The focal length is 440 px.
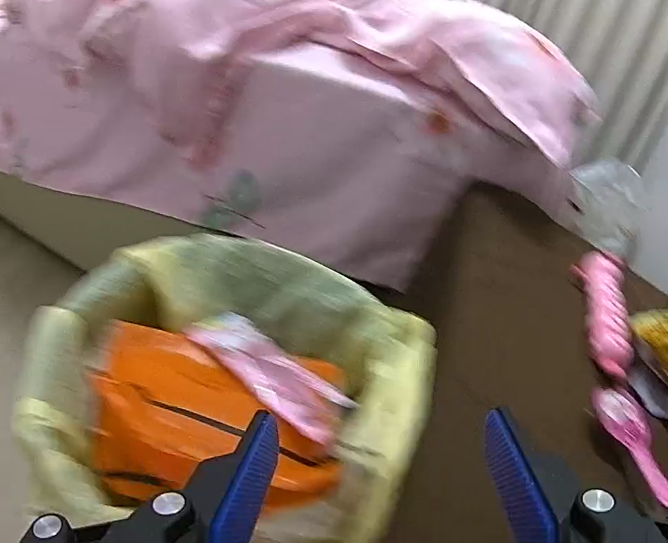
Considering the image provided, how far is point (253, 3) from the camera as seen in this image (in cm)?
46.5

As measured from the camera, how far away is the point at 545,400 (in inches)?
8.96

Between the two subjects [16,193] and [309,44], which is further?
[16,193]

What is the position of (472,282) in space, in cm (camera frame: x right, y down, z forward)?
(9.8, 0.7, 29.8)

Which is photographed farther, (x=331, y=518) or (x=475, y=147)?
(x=475, y=147)

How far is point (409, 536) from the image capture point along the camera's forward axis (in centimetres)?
14.8

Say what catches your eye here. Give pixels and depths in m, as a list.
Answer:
- yellow bag [384,344]: 0.248 m
- pink wrapper [278,372]: 0.240 m
- pink quilt [257,61]: 0.481 m
- orange bag [172,400]: 0.200 m

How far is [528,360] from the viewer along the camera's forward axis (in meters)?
0.251

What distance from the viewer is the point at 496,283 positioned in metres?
0.307

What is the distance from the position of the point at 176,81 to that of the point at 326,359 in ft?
1.248

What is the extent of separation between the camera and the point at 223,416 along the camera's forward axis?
206 mm

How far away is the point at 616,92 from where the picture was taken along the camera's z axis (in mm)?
1679

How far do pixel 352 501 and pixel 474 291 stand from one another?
178mm

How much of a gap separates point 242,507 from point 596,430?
233 mm

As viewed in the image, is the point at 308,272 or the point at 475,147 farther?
the point at 475,147

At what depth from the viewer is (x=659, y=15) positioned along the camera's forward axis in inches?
54.02

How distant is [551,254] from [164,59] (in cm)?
46.9

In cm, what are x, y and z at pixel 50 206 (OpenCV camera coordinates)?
(-61.3, -15.3, 78.4)
